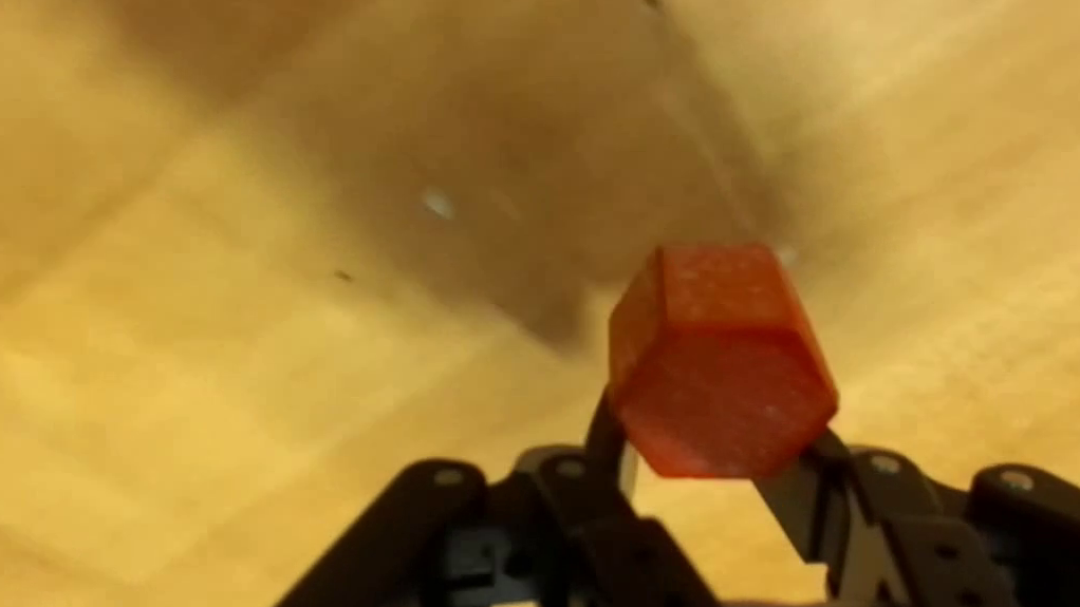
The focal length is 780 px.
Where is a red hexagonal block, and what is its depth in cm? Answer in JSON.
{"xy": [724, 396], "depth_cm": 13.0}
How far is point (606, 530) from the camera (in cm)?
10.1
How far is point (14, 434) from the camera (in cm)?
18.4
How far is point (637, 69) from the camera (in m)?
0.151
